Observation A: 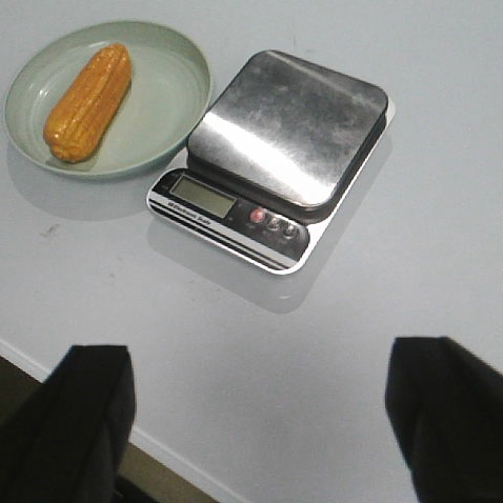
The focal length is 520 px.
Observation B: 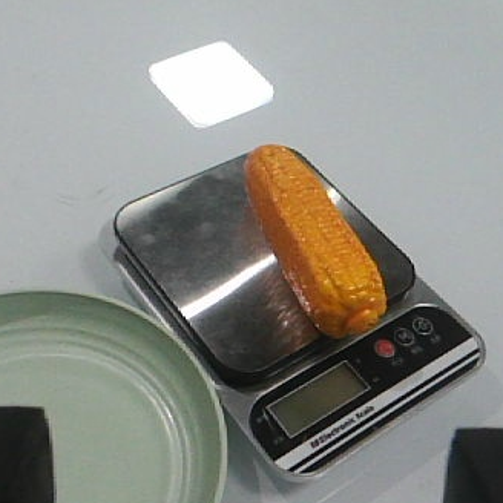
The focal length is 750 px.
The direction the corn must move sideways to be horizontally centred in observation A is right.
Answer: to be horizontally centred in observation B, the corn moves left.
